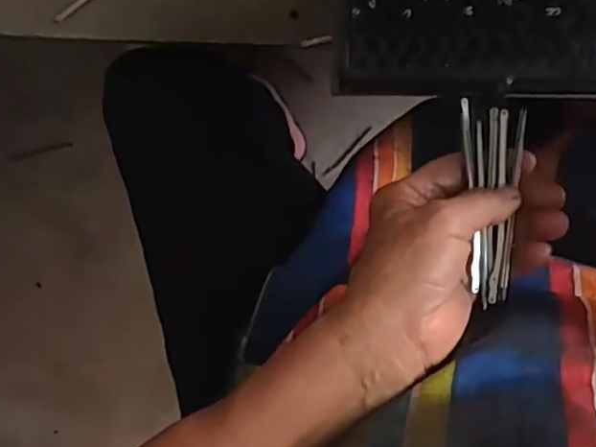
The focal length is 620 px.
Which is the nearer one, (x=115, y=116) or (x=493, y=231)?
(x=493, y=231)

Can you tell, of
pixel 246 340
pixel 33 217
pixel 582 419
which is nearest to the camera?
pixel 582 419

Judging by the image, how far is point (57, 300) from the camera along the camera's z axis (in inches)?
42.78

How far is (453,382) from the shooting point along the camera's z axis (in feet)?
0.95

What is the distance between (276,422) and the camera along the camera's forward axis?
29.4cm

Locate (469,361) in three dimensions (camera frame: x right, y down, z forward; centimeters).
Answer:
(8.4, 6.8, 29.9)

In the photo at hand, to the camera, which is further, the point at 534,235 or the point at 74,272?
the point at 74,272

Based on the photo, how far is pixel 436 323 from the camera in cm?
29.8

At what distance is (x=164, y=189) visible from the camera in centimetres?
52.2

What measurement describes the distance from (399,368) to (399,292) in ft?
0.12

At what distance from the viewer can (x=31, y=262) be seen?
1079 mm

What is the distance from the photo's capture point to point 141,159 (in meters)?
0.52

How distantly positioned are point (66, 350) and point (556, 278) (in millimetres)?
910

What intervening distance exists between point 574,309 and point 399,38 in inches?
7.24

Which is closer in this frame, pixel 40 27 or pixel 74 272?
pixel 40 27

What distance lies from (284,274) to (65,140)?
0.75 metres

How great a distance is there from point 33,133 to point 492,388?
3.156 ft

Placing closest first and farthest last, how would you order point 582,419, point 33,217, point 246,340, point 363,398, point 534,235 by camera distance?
1. point 582,419
2. point 363,398
3. point 534,235
4. point 246,340
5. point 33,217

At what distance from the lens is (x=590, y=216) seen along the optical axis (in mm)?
455

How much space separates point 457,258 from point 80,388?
94.8 centimetres

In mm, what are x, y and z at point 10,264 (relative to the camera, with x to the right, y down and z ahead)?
(-471, 68, 1073)

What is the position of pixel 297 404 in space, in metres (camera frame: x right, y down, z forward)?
(0.000, 0.085, 0.292)

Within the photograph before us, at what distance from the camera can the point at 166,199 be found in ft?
1.70
